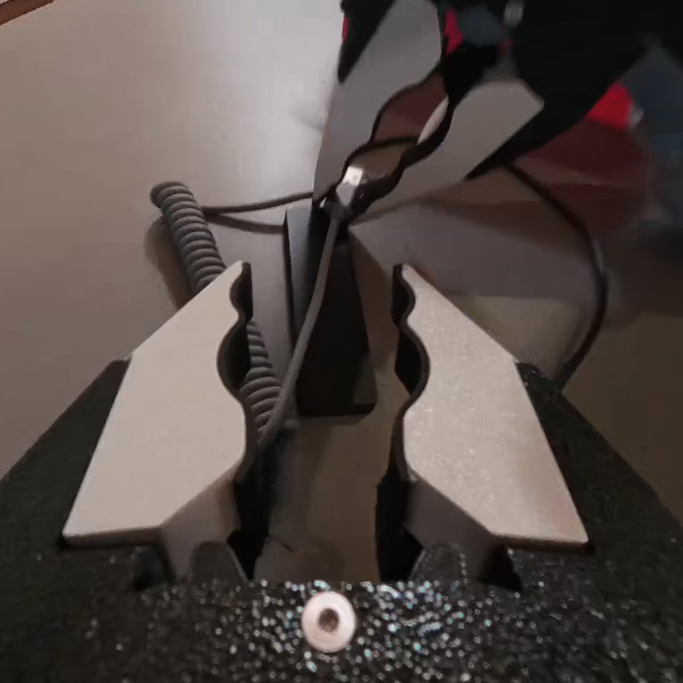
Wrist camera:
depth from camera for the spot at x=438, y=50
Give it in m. 0.153 m.
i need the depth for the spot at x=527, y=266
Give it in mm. About 247 mm from the camera.
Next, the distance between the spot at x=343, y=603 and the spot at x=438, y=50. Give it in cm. Just about 17.0 cm.
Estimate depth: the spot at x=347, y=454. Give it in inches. It's roughly 6.9 in from the lens.
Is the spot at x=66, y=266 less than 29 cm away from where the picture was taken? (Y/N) Y.
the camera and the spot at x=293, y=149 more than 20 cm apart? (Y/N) Y.
